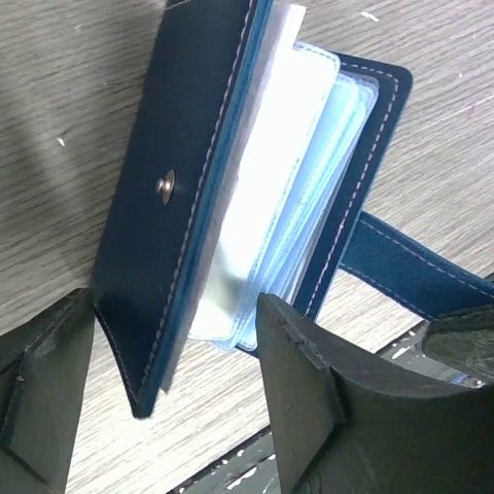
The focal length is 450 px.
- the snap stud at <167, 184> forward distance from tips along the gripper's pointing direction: 0.8 cm.
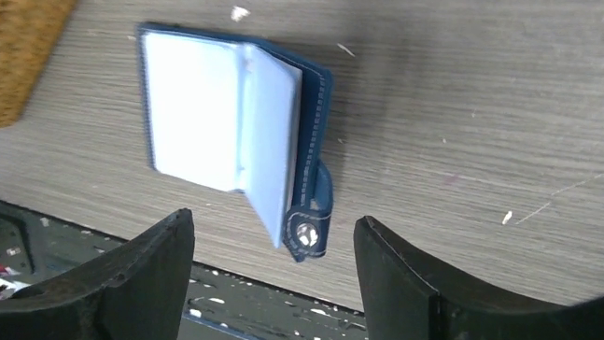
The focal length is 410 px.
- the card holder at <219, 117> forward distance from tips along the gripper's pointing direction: 10.2 cm.
